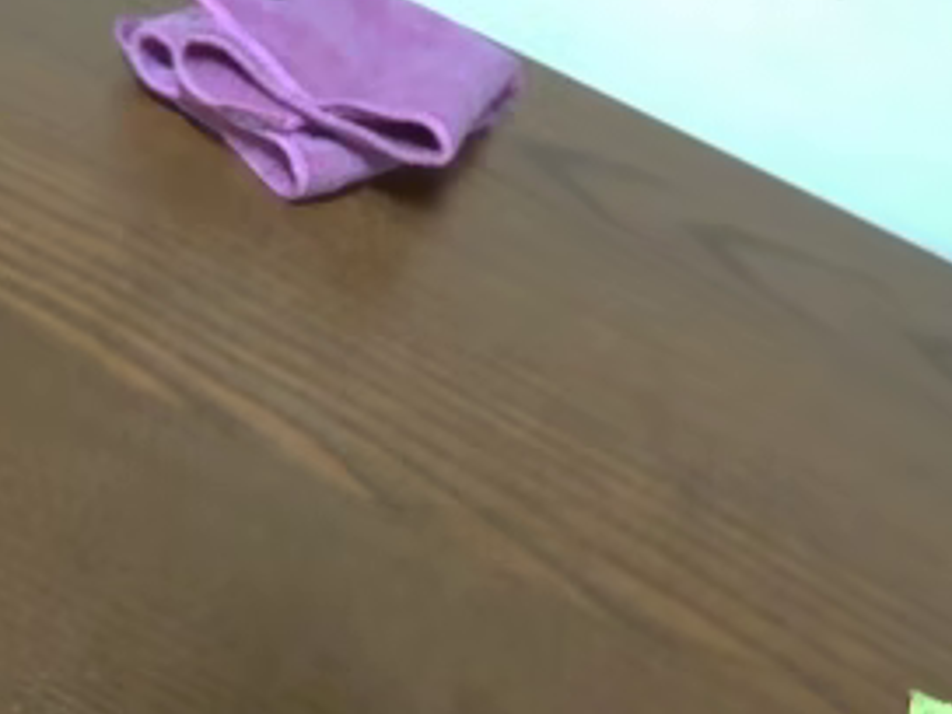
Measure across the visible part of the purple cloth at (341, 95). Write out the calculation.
True size ≈ 11.7 cm
Edge pixels: (182, 11), (454, 155)
Size in pixels = √((454 − 182)² + (155 − 11)²) = 308 px
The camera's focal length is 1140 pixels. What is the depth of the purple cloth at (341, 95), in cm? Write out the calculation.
Distance from the camera = focal length × true size / size in pixels = 1140 × 11.7 / 308 = 43.3 cm
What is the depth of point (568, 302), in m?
0.44
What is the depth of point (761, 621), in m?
0.35
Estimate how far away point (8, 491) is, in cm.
28.9
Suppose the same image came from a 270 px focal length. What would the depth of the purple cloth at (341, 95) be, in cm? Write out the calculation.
Distance from the camera = focal length × true size / size in pixels = 270 × 11.7 / 308 = 10.3 cm
